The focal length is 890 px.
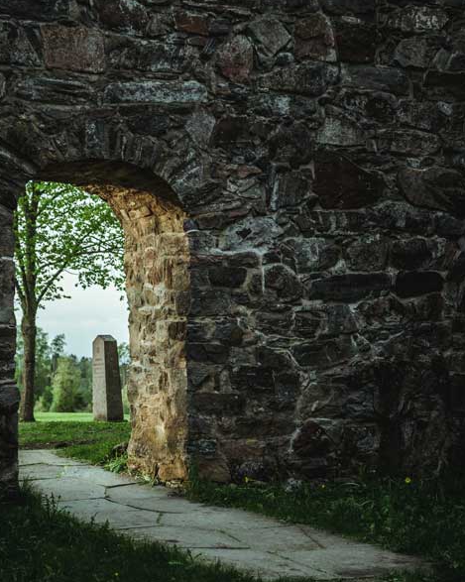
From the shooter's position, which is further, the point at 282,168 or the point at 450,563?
the point at 282,168

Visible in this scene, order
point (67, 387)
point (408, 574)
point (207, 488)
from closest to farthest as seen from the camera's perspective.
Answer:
point (408, 574), point (207, 488), point (67, 387)

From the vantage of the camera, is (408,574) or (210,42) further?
(210,42)

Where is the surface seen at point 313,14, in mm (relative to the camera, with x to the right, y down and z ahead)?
(601, -2047, 6545)

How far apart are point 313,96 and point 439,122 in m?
1.06

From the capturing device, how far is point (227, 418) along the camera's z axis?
246 inches

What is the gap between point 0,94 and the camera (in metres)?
5.76

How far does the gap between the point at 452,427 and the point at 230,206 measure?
2.41 m

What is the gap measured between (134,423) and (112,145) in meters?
2.47

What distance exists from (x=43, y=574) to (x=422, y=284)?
391 centimetres

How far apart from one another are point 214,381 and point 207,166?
1.52 meters

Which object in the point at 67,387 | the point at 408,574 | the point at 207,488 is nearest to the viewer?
the point at 408,574

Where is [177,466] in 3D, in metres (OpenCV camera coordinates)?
(-0.39, 1.27, 6.41)

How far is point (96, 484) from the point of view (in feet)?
22.4

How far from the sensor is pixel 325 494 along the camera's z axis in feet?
20.2

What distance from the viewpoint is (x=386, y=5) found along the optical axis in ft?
22.1

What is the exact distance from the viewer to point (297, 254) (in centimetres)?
644

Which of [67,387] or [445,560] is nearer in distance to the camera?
[445,560]

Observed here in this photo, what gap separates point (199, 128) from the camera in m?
6.24

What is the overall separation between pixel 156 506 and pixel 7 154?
99.2 inches

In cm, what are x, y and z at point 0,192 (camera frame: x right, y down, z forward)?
(-152, -64, 574)

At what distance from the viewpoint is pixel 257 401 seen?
20.7 feet

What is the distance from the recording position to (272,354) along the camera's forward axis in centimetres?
634
